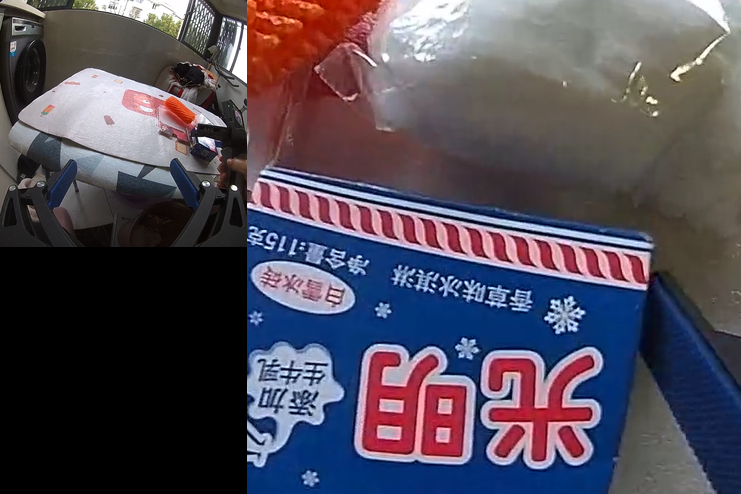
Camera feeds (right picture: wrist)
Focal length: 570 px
> Report the depth value at point 366,331. Answer in a sentence.
The distance between the lens and point 366,331 is 10.2 centimetres.
> Tell me the distance from the camera to the blue carton at pixel 408,418. Answer in a sentence.
Measured from the camera, the blue carton at pixel 408,418 is 9.8 centimetres away.
> depth of point 304,434
Answer in a sentence.
The distance from the camera to point 304,434 is 9.6 centimetres.
> Give the 3D distance separating the blue carton at pixel 408,418 and point 357,430. Answer in a sentence.
The direct distance between the blue carton at pixel 408,418 and point 357,430 works out to 0.9 centimetres.
> Depth of point 486,313 from the viewer? Answer in a sentence.
The estimated depth of point 486,313 from the camera is 10.3 centimetres.
> How far into the scene is point 473,15, counting from the camera? Answer in a sentence.
The camera is separated from point 473,15 by 10.2 centimetres.
> Depth of point 320,239 from the viewer? Answer in a sentence.
Measured from the camera, point 320,239 is 10.7 centimetres away.
